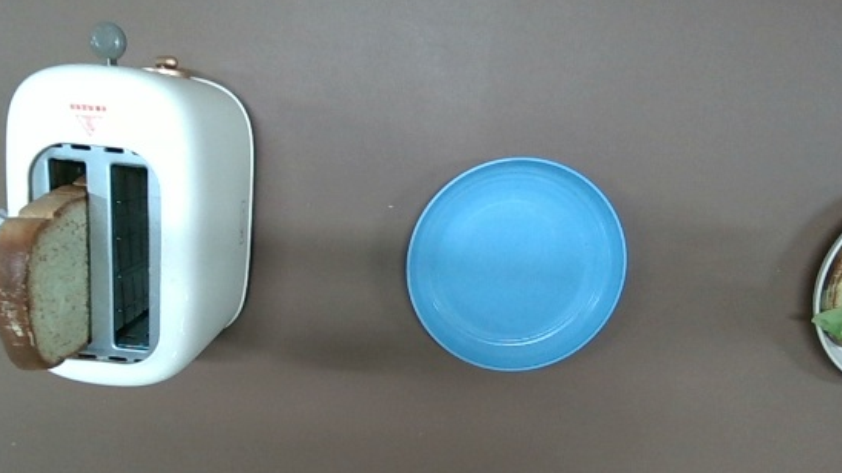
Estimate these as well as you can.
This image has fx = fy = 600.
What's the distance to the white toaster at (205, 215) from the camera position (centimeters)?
Its depth is about 42 centimeters.

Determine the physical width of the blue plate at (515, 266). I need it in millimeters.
I'd put it at 199 millimeters.

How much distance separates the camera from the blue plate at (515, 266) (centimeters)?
56 centimeters, roughly.

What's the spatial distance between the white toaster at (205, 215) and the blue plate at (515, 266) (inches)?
Best guess: 11 inches.

